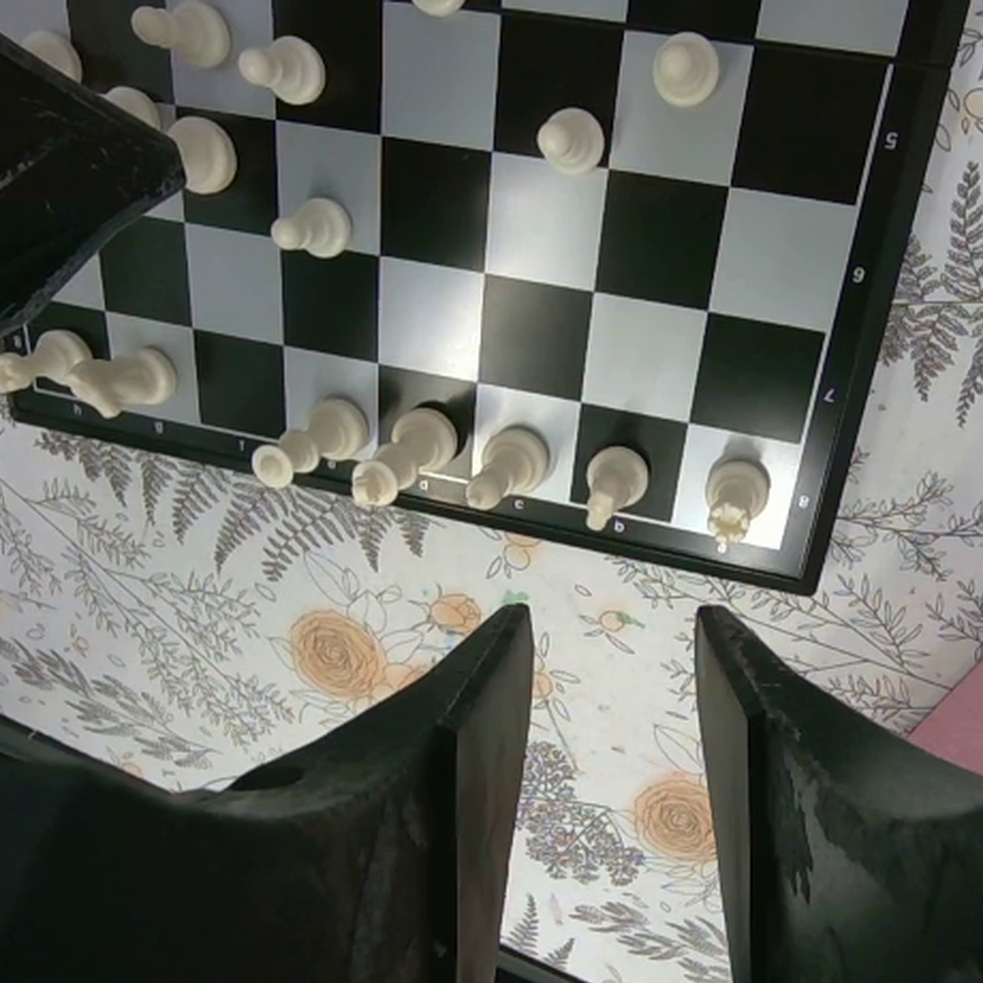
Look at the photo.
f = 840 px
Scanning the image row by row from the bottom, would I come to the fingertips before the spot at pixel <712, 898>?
No.
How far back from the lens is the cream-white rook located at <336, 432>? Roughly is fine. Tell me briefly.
Depth: 0.25 m.
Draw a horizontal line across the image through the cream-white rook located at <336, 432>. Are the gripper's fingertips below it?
Yes.
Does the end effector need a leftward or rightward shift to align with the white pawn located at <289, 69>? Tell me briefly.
Left, no doubt.
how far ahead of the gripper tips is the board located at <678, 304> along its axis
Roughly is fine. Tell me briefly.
Around 0.11 m to go.
